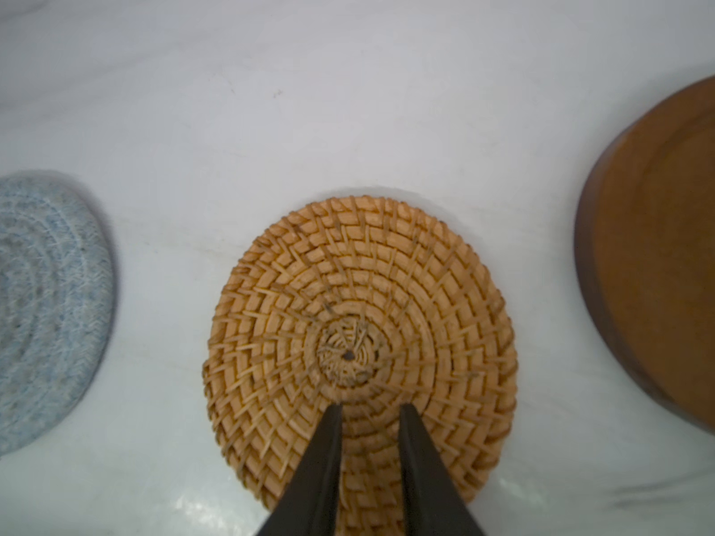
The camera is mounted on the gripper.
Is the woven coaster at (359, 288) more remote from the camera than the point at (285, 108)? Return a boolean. false
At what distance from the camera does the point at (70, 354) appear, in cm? 12.0 cm
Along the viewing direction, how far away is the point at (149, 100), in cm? 13.5 cm
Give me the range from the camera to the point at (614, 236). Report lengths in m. 0.090 m
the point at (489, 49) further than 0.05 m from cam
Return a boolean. true
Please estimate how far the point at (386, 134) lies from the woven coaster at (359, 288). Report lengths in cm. 5.7 cm
